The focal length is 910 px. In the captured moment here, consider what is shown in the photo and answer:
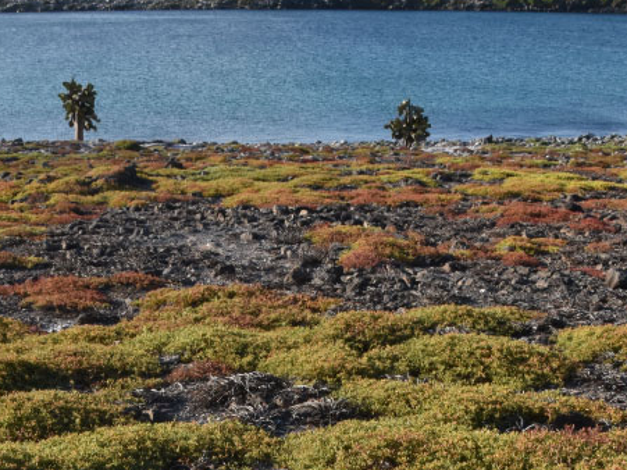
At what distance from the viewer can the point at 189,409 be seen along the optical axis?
1539 centimetres

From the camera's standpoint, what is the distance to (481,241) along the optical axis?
105 ft

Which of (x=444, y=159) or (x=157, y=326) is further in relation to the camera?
(x=444, y=159)

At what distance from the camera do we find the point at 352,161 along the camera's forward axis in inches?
2370

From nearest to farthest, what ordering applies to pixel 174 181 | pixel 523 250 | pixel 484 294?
pixel 484 294, pixel 523 250, pixel 174 181

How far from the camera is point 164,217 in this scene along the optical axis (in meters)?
37.7

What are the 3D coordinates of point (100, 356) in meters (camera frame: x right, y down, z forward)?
(-4.16, 2.39, 17.65)

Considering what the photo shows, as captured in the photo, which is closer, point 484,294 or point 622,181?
point 484,294

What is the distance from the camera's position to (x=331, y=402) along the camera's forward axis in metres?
15.1

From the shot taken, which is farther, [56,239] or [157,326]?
[56,239]

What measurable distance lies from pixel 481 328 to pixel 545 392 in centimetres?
421

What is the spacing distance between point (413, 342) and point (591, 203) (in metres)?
25.2

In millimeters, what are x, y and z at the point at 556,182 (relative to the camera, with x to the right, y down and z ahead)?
(12274, -2560, 46445)

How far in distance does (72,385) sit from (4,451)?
13.3ft

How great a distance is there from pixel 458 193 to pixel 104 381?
29.3 metres

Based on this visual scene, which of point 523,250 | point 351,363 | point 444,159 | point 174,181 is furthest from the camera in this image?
point 444,159

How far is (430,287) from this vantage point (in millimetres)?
24599

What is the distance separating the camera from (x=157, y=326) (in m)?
20.5

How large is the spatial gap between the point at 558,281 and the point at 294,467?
14.3 m

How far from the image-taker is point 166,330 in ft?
65.2

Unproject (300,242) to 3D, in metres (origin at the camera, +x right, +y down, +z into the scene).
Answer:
(-0.43, 0.30, 31.44)

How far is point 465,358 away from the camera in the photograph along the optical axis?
56.4 feet

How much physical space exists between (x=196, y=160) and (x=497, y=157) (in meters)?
20.9
